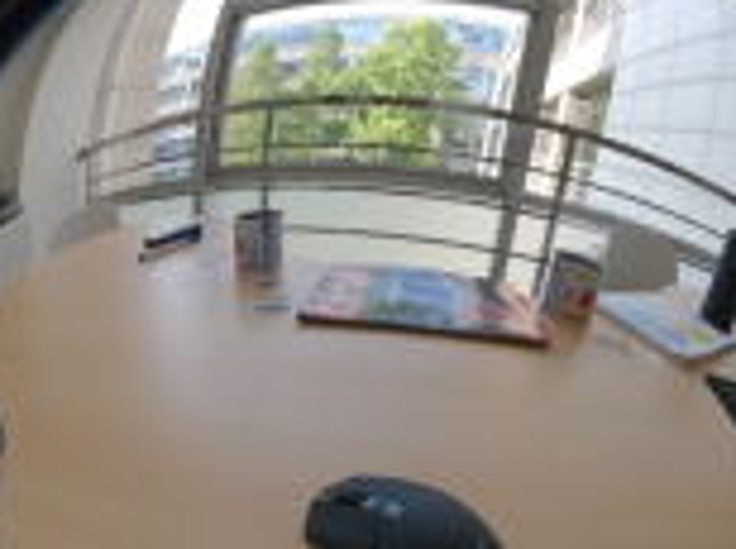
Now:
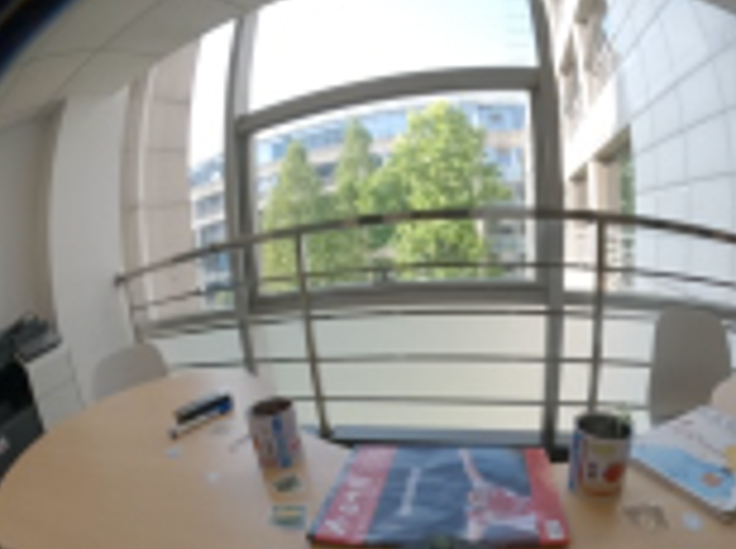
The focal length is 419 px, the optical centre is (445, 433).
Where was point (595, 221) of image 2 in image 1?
[566, 135]
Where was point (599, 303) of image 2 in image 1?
[556, 208]
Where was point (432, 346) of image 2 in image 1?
[384, 224]
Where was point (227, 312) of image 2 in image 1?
[180, 182]
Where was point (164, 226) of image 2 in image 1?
[132, 107]
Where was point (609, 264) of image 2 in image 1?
[572, 176]
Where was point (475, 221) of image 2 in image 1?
[443, 120]
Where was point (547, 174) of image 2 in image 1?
[529, 87]
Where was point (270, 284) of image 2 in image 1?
[230, 155]
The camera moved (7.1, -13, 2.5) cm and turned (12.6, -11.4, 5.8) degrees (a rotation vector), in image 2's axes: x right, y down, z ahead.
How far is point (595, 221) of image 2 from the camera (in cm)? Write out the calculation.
In image 1: (566, 135)
Lens distortion: too large to triangulate
Estimated depth ≈ 147.2 cm
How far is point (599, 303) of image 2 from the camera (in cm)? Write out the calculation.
In image 1: (556, 208)
Lens distortion: too large to triangulate
Estimated depth ≈ 160.9 cm
